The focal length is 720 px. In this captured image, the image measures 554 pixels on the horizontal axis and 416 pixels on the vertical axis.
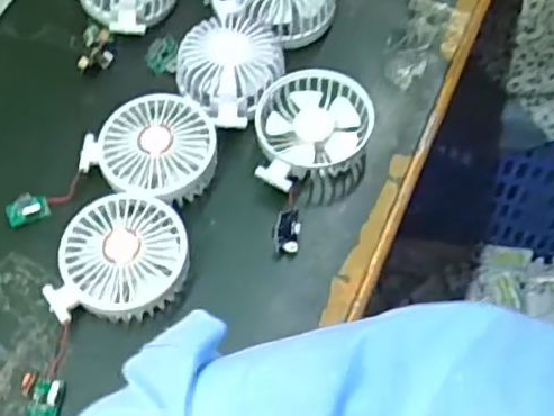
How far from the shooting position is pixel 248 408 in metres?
0.31

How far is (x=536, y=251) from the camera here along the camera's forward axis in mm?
1127

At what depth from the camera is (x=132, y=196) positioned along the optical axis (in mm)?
509

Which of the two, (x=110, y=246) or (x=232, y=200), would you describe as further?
(x=232, y=200)

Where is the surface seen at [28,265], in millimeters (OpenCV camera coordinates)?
(-186, 43, 531)

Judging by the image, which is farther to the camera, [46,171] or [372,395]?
[46,171]

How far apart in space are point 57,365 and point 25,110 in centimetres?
22.5

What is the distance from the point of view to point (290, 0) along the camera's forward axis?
588 millimetres

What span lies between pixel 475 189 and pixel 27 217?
27.51 inches

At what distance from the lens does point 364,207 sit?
0.54 metres

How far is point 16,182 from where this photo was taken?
0.56m

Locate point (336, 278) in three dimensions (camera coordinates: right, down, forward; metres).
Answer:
(0.043, 0.050, 0.517)

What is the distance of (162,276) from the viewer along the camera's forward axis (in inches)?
18.99

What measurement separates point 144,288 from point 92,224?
0.06 metres

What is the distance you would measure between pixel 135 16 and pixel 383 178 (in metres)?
0.25

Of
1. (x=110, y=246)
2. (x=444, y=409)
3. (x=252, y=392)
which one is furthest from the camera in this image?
(x=110, y=246)

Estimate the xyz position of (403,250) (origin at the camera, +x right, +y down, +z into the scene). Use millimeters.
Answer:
(206, 69, 1180)

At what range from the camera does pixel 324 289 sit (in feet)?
1.68

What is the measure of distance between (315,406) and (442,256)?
2.961 ft

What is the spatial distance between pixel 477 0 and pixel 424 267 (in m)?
0.61

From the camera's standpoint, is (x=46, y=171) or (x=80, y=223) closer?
(x=80, y=223)

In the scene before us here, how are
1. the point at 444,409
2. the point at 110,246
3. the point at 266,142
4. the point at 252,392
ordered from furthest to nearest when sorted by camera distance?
the point at 266,142 → the point at 110,246 → the point at 252,392 → the point at 444,409

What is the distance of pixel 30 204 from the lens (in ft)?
1.78
